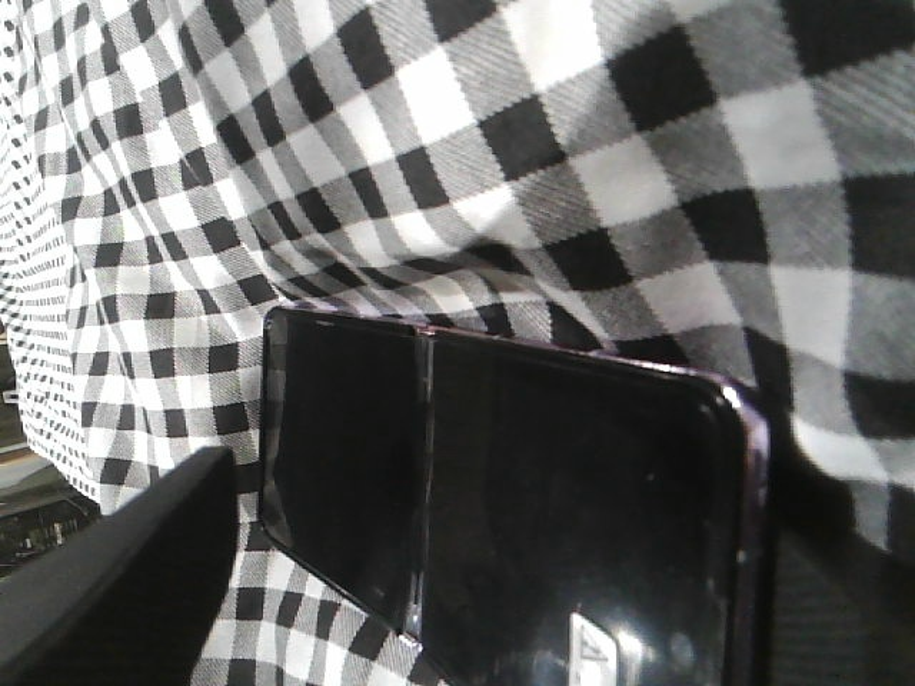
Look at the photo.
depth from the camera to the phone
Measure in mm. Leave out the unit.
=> 115
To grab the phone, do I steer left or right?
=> right
